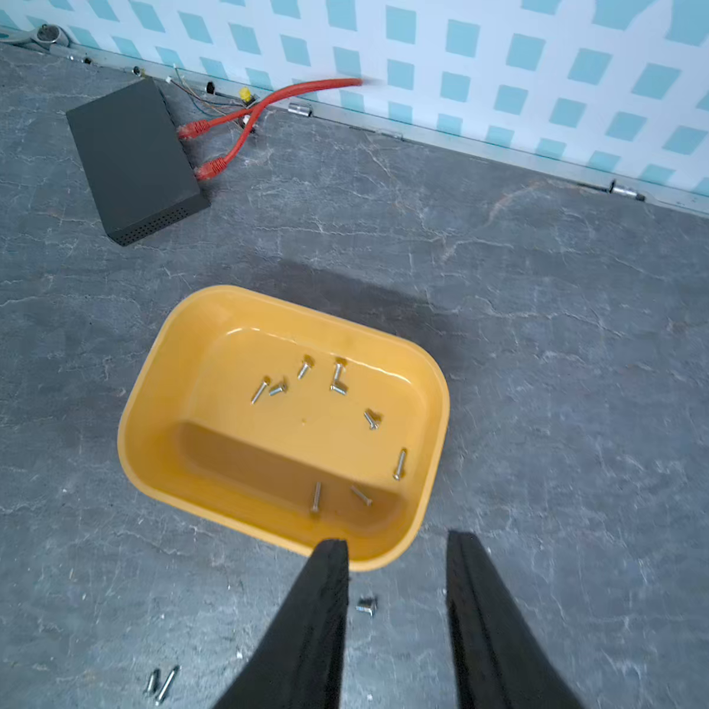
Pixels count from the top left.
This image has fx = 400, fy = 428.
> Tell me the distance from the viewpoint to the black box at (136, 163). Tell me briefly.
About 0.416 m.
> Quick check: width of the black box at (136, 163)? Tell me briefly.
0.101 m or so.
